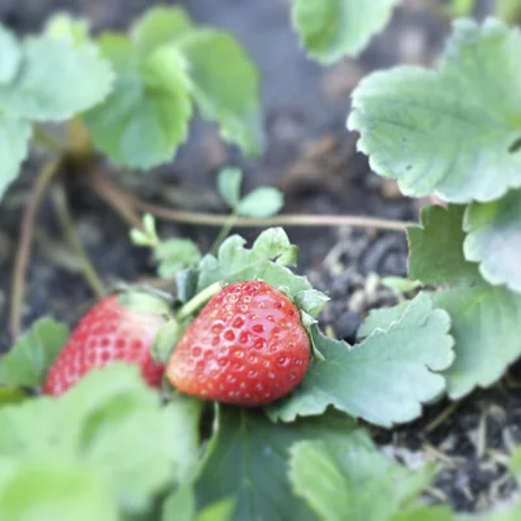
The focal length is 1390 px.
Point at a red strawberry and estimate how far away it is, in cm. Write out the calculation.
Pixel: (242, 348)
Opposite edges: (168, 379), (300, 322)
Apparent size = √((300 − 168)² + (379 − 322)²) = 144 px
Actual size ≈ 3.4 cm
Distance = focal length × actual size / apparent size = 1390 × 3.4 / 144 = 32.8 cm
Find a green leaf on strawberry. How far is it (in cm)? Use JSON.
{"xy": [94, 434], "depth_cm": 28.9}
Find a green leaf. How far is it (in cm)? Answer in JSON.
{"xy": [455, 119], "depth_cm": 35.9}
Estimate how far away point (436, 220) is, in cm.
35.7
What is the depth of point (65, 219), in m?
0.46
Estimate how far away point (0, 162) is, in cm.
40.2
